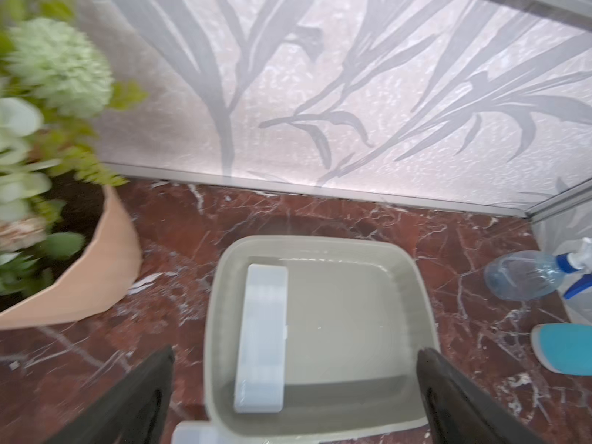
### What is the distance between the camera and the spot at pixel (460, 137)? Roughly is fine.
About 46 centimetres.

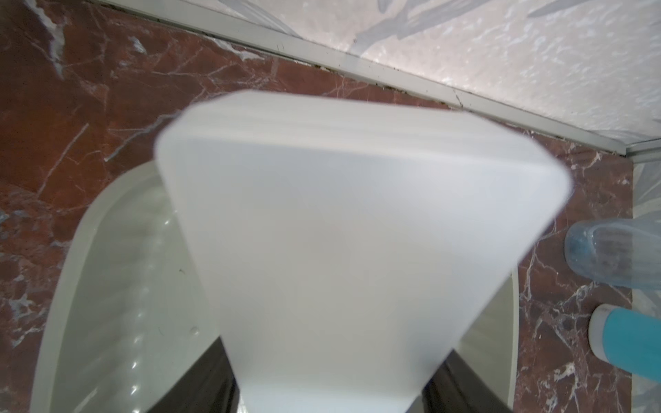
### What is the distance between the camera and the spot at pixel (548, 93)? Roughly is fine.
About 32 centimetres.

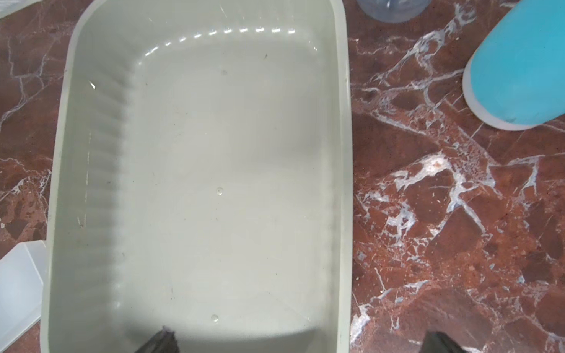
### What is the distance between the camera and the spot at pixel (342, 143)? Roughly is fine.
About 19 centimetres.

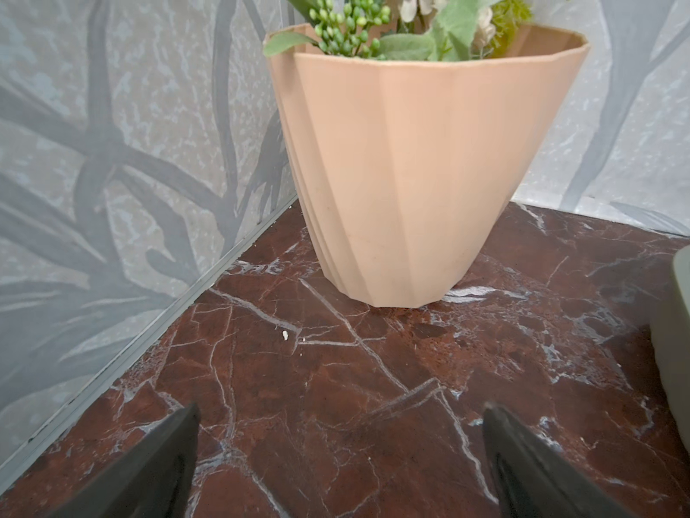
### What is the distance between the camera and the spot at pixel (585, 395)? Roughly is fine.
About 21 centimetres.

